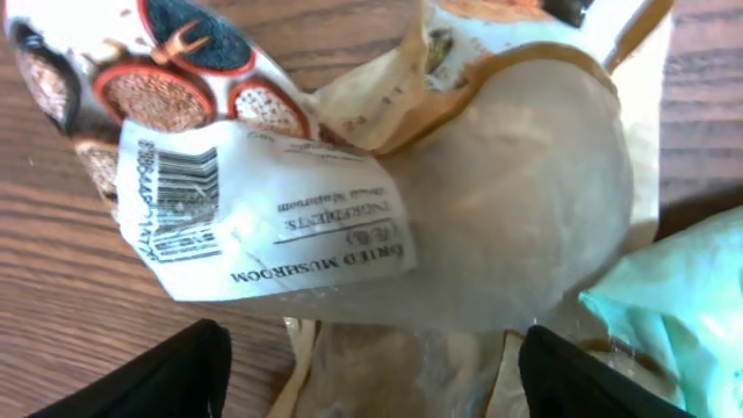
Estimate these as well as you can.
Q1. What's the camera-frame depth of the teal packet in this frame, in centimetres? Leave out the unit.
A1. 8.9

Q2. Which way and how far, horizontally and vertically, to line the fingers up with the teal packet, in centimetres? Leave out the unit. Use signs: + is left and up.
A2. [-7.1, +1.4]

